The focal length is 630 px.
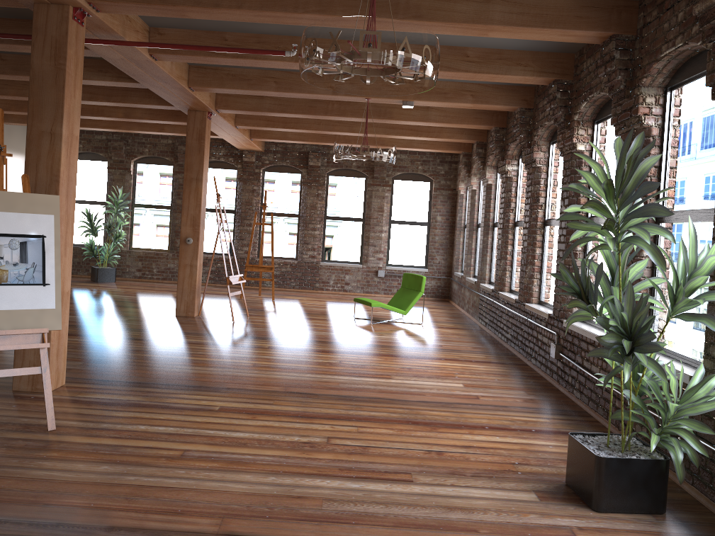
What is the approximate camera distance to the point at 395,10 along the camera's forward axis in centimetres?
484

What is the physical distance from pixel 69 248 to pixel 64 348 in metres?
0.83

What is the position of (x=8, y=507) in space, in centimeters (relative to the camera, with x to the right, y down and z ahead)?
(-169, 116, 310)

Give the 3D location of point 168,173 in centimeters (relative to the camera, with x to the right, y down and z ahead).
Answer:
(-434, -218, 1430)

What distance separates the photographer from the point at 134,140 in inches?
553

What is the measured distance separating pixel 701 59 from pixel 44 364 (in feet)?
16.1

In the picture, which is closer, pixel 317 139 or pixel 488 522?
pixel 488 522

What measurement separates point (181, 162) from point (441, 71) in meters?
9.05

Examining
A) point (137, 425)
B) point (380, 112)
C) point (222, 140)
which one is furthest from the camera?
point (222, 140)

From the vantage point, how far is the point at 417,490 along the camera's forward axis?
3.62 meters

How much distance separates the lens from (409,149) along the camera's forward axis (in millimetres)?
12259

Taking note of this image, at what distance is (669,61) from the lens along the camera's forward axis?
4.48 metres

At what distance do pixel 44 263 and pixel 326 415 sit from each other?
2327 millimetres

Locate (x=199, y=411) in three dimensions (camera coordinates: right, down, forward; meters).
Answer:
(-1.20, 1.09, 4.82)

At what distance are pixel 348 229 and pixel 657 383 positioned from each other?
1109 centimetres

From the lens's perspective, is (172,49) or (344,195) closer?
(172,49)

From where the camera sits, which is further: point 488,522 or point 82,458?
point 82,458

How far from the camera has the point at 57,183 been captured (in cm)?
494

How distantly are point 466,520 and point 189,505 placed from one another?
142 centimetres

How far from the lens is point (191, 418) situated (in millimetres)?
4654

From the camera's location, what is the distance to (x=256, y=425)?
4575 mm

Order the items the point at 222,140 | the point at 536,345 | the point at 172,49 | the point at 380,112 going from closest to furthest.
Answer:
1. the point at 172,49
2. the point at 536,345
3. the point at 380,112
4. the point at 222,140

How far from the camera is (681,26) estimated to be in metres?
4.14
